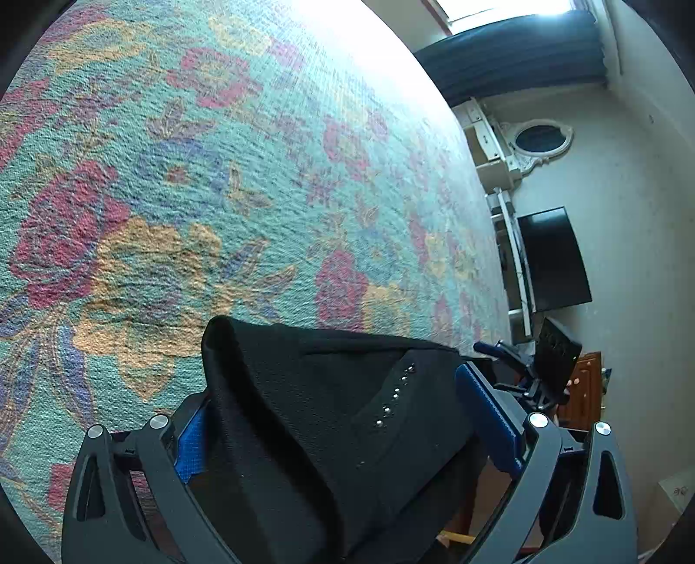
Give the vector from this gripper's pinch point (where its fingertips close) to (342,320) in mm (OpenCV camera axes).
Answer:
(-3, -15, 36)

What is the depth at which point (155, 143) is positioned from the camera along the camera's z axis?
0.085 meters

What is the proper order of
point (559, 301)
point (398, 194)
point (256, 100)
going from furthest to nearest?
point (559, 301) → point (398, 194) → point (256, 100)

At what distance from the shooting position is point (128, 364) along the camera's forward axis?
0.069 metres

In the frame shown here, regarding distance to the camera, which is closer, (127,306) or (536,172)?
(127,306)

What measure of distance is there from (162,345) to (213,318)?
2.6 centimetres

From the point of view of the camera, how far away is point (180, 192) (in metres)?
0.096

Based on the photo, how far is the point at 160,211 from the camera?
0.289ft

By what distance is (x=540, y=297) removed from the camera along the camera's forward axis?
157.1 cm

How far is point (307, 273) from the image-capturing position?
0.151 meters

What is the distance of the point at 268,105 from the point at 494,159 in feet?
7.980

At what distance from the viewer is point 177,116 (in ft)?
0.306

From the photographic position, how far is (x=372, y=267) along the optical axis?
205 millimetres

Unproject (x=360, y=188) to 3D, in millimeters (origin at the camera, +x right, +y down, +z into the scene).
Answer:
(10, -86, 214)

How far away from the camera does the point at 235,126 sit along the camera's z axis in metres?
0.123

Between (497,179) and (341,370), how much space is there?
8.468 ft

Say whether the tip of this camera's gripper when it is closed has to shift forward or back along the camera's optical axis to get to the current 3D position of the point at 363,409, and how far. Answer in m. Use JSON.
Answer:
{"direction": "forward", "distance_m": 0.027}

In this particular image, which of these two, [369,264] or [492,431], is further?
[369,264]

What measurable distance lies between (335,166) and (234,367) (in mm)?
163

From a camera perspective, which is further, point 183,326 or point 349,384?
point 349,384

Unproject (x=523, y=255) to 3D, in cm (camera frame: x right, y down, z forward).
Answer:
(137.7, -27.2, 174.4)

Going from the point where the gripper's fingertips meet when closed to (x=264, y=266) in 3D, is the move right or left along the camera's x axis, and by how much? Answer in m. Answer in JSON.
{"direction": "left", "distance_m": 0.041}

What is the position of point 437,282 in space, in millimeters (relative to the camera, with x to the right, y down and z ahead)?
(110, -9, 314)

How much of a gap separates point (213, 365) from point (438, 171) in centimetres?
50.5

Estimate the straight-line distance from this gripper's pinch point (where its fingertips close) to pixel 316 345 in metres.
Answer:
0.022

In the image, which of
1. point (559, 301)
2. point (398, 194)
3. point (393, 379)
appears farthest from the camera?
point (559, 301)

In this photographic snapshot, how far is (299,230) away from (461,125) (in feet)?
9.567
